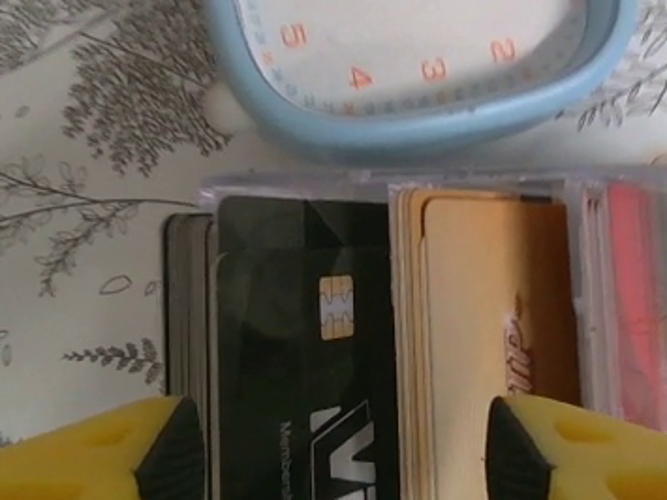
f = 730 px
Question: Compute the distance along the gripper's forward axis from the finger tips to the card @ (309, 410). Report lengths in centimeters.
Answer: Roughly 2.1 cm

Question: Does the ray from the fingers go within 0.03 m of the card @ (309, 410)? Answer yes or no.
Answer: Yes

